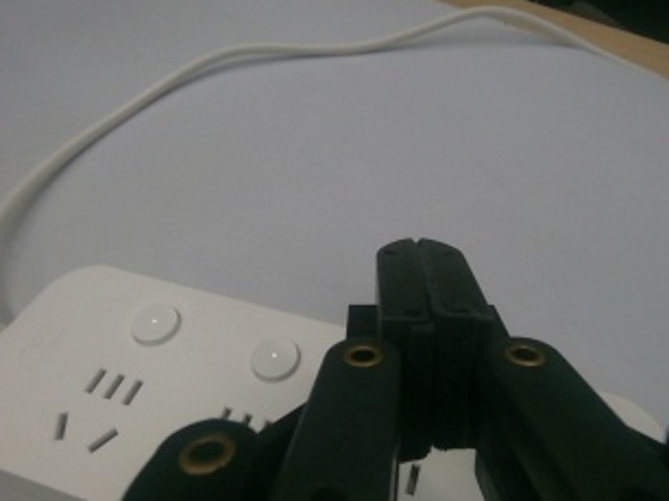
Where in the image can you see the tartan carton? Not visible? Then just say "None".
None

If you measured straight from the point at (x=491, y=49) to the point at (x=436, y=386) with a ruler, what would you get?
32.6 cm.

